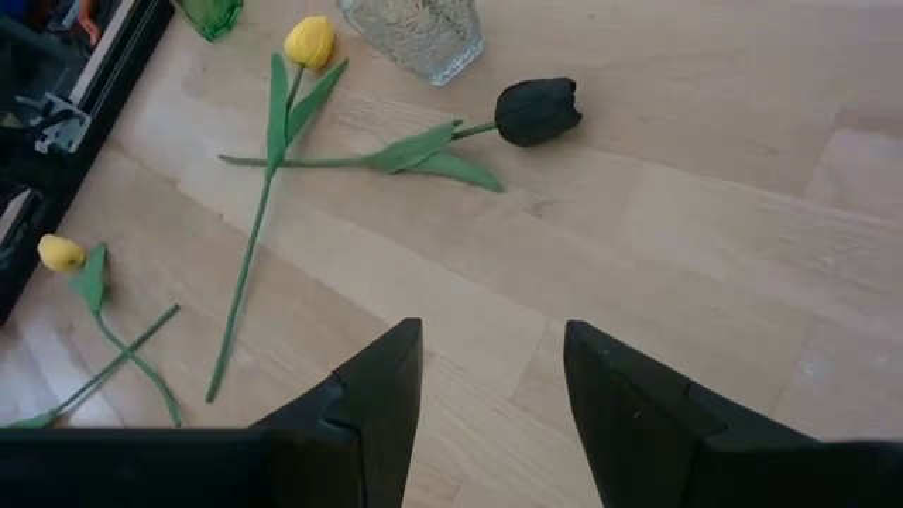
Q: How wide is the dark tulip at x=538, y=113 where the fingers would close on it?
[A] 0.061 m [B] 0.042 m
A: B
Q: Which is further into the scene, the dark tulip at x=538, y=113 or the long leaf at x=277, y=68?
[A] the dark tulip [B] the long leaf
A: B
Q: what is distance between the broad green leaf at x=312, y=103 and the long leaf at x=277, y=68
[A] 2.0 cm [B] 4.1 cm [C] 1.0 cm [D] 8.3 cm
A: B
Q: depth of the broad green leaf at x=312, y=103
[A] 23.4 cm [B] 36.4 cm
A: B
